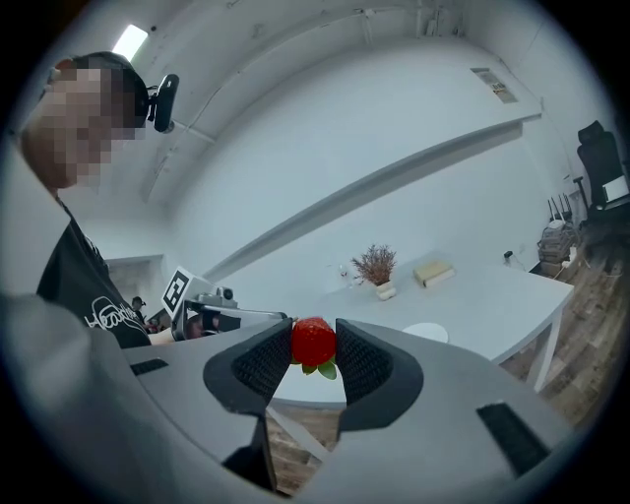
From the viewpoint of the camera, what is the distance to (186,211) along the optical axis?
175.9cm

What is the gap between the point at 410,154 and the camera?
862mm

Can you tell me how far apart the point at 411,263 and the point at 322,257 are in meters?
0.72

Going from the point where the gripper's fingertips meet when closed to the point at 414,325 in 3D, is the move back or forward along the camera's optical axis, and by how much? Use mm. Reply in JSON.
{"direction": "forward", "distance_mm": 268}

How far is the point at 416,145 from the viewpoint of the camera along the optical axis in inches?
33.01

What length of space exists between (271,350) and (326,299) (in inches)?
44.69

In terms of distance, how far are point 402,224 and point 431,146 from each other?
654mm

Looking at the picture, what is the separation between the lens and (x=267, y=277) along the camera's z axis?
1.51 m

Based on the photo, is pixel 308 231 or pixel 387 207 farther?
pixel 308 231

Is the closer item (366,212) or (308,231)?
(366,212)

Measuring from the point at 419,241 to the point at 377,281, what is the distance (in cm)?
66.1

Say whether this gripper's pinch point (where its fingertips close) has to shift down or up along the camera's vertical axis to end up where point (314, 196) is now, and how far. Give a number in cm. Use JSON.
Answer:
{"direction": "up", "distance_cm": 46.5}

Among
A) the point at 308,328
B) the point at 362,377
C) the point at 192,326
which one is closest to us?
the point at 362,377

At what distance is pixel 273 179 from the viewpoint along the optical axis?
4.035ft

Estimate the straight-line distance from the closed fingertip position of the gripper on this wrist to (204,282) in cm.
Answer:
18.9

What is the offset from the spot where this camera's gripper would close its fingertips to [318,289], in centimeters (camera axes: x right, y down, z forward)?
(3.5, 31.8, 122.6)

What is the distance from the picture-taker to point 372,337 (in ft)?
0.24

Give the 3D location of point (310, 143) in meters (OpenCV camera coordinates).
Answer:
(-0.040, -0.891, 1.096)

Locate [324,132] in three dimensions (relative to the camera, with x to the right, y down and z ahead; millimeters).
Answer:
(75, -973, 1052)

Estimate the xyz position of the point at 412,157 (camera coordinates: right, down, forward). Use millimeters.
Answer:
(733, -695, 897)

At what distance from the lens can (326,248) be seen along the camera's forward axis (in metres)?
1.28

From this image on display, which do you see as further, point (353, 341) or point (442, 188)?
point (442, 188)

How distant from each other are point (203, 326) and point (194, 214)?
2223 millimetres

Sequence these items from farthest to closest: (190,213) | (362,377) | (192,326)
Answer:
(190,213) > (192,326) > (362,377)

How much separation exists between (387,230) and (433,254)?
39.6 cm

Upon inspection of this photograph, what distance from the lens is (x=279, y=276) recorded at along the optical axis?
57.47 inches

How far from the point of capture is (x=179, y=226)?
73.36 inches
